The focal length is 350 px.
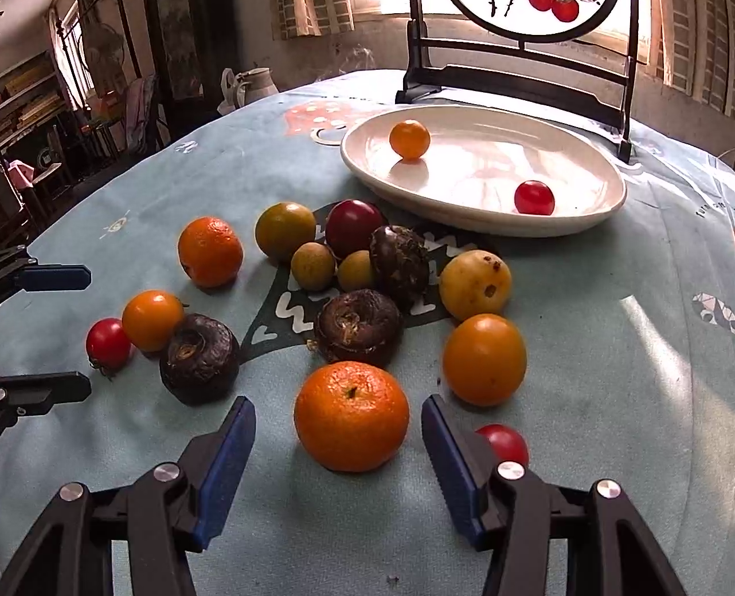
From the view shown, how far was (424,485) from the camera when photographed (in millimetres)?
125

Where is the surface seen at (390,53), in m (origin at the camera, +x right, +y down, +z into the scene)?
(0.100, -0.884, 1.050)

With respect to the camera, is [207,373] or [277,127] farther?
[277,127]

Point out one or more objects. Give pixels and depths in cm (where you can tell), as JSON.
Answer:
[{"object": "tangerine", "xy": [351, 415], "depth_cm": 11.8}, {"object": "plate", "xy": [591, 208]}]

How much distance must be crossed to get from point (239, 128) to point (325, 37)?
1052mm

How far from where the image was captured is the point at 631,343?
0.16 meters

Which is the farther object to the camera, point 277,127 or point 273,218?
point 277,127

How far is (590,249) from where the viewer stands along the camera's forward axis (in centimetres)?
21.5

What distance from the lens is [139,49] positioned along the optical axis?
52.57 inches

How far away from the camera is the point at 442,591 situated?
9.2 centimetres

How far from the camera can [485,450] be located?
8.6 centimetres

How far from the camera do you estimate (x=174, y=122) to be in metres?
1.59

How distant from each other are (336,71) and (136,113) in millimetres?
1233

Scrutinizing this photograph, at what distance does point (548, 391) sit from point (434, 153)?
0.26 metres

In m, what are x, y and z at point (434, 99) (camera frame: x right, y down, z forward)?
(0.113, -0.319, 0.497)

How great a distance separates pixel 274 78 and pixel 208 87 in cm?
30.9

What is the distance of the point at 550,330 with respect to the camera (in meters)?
0.17

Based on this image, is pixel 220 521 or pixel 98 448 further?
pixel 98 448
